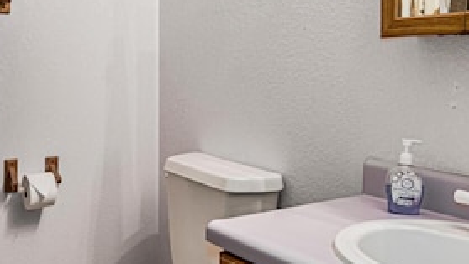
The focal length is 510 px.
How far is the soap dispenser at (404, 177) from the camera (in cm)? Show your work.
Edge pixels: (404, 138), (404, 215)
True span ≈ 17.2 cm
Span in pixels = 215 − 138 = 77 px
Depth = focal length × true span ÷ span in pixels = 510 × 17.2 ÷ 77 = 113.9 cm
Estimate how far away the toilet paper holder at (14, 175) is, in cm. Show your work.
Edge pixels: (4, 176), (60, 172)
True span ≈ 20.7 cm
Span in pixels = √((60 − 4)² + (176 − 172)²) = 56 px
Depth = focal length × true span ÷ span in pixels = 510 × 20.7 ÷ 56 = 188.5 cm
